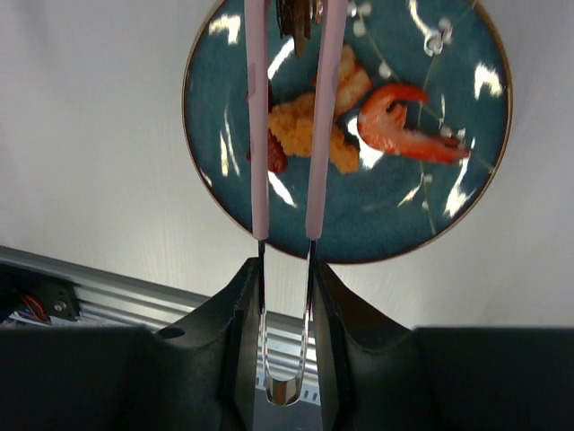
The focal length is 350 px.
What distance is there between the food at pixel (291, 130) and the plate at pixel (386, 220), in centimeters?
10.4 centimeters
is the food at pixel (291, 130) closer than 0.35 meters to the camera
Yes
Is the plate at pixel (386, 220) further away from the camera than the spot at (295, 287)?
No
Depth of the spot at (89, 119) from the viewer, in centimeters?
30.1 centimeters
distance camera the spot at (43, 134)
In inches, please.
12.6 inches
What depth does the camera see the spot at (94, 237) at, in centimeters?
38.1 centimeters
